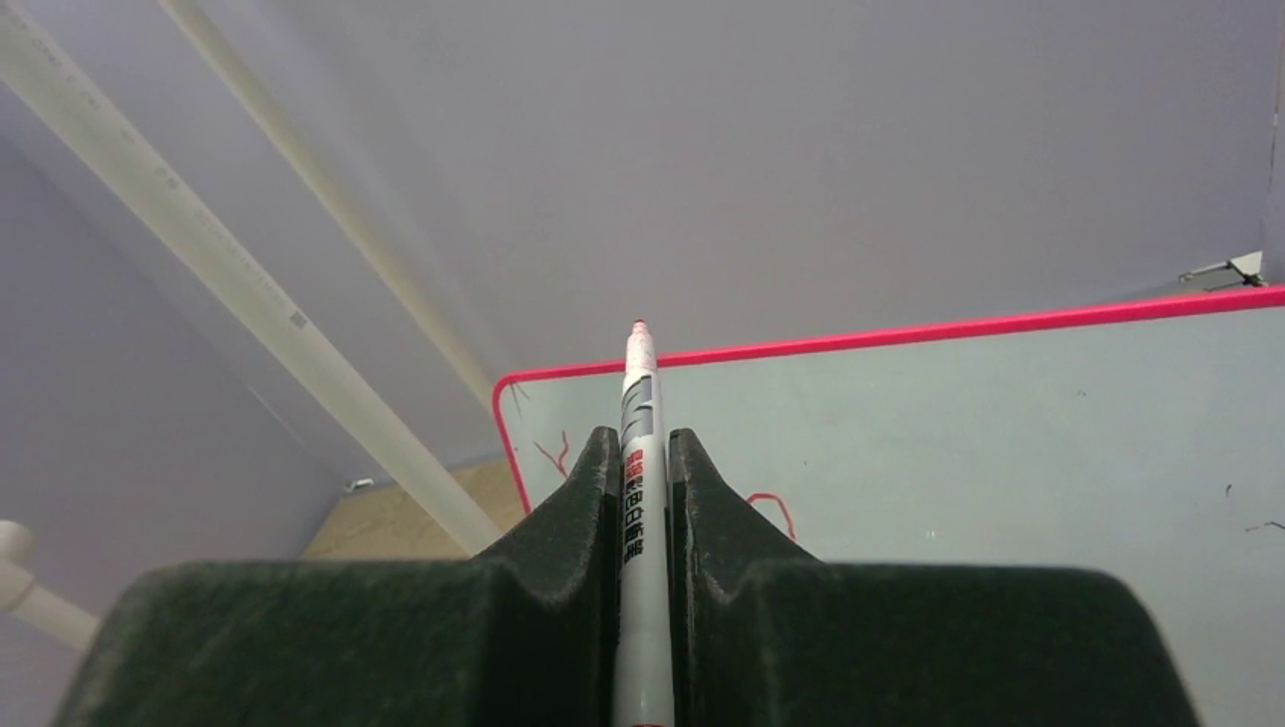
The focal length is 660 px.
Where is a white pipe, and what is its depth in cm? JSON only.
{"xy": [50, 84], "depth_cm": 26.8}
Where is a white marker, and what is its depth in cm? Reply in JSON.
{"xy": [640, 430], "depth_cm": 14.1}
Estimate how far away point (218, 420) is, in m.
0.897
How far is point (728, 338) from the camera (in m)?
0.759
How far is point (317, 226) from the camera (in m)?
0.767
